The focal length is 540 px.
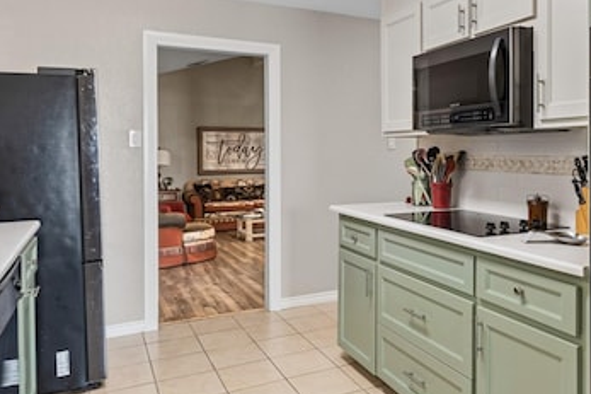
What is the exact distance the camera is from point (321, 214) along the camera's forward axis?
4.44 metres

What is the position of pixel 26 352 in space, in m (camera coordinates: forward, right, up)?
(2.52, -1.10, -0.63)

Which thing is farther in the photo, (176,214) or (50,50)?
(176,214)

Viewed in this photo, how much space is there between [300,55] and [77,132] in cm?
194

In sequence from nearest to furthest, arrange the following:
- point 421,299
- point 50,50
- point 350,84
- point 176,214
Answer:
point 421,299 < point 50,50 < point 350,84 < point 176,214

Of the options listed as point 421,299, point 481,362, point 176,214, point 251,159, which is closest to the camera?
point 481,362

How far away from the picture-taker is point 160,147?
344 inches

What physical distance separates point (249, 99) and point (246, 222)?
2867 millimetres

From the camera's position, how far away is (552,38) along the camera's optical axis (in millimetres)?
1966

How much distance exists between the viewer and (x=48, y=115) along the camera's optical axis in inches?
113

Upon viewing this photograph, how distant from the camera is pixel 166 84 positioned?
29.2 feet

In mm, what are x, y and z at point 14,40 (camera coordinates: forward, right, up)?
(3609, -1745, 1000)

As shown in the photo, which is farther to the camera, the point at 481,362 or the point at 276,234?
the point at 276,234

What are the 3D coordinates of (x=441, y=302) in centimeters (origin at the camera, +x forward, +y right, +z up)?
(222, 61, -43)

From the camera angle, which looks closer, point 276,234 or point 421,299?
point 421,299

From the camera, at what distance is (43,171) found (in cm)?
289

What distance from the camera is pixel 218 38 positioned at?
13.2ft

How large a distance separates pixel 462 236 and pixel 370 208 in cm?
110

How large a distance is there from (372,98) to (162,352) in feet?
8.11

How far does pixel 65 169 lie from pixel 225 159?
6.30m

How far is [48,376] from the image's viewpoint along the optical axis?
299cm

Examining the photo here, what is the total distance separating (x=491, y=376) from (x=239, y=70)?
805 centimetres

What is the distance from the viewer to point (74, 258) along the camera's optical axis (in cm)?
295
